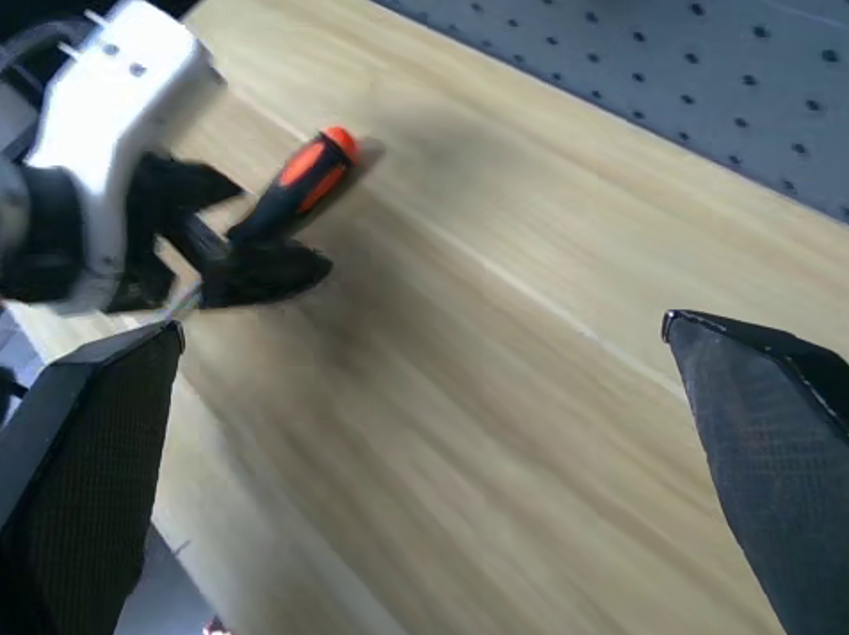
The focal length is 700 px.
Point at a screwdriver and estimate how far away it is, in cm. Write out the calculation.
Location: (321, 166)
Endpoints: (277, 175), (315, 213)
Size in the image = sqrt((315 - 277)**2 + (213 - 175)**2) = 54 px
Physical size ~ 2.9 cm
Depth = focal length * physical size / size in the image = 700 * 2.9 / 54 = 37.6 cm
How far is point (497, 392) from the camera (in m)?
0.303
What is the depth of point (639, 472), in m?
0.268
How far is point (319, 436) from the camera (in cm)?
32.5
